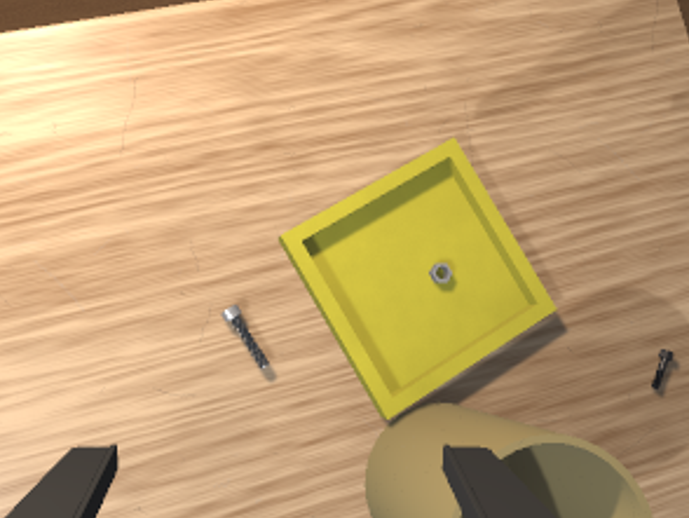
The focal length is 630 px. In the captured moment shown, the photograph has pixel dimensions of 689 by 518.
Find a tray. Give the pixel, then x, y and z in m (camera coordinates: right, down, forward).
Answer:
[394, 289], at (0.025, 0.016, 0.335)

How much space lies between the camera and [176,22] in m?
0.324

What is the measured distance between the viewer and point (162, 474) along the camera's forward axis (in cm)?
29.8

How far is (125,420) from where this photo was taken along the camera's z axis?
296 millimetres

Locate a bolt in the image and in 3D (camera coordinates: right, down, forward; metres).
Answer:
(244, 334), at (-0.051, 0.037, 0.309)

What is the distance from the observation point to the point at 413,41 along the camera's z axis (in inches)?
14.06

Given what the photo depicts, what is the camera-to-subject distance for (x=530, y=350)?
353 mm
